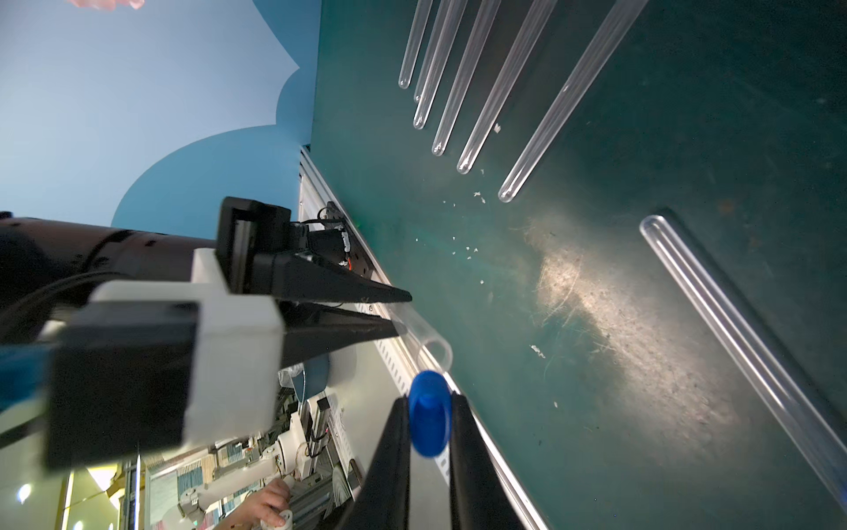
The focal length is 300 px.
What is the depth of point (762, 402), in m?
0.158
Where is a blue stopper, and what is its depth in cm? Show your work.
Location: (430, 409)
Edge pixels: (408, 415), (451, 413)
Apparent size = √((451 - 408)² + (415 - 413)²) = 43 px
True size ≈ 1.2 cm
Distance = focal length · true size / apparent size = 300 · 1.2 / 43 = 8.4 cm
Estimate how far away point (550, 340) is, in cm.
25.2
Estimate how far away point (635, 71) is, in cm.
18.5
